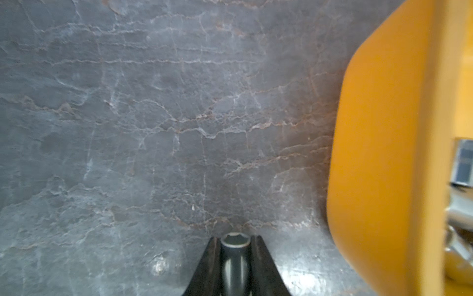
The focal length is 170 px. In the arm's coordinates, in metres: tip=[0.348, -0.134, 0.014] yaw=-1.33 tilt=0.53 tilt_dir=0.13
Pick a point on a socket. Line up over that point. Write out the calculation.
Socket: pixel (234, 255)
Spot straight below the gripper: (234, 243)
Error right in the picture ≈ -0.001 m
Error up in the picture ≈ 0.003 m
Picture right, in the arm's axes = (cos(yaw), sin(yaw)) = (cos(-1.33), sin(-1.33)) = (0.238, -0.971)
Picture up, in the arm's axes = (-sin(yaw), cos(yaw)) = (0.971, 0.238)
Move = error right × picture right + error up × picture up = -0.001 × (0.238, -0.971) + 0.003 × (0.971, 0.238) = (0.003, 0.002) m
Target = tip + move = (0.348, -0.134) + (0.003, 0.002) = (0.351, -0.132) m
Length of the move = √(0.003² + 0.002²) = 0.004 m
Lined up to begin with (within 0.02 m)? 0.004 < 0.02, so yes
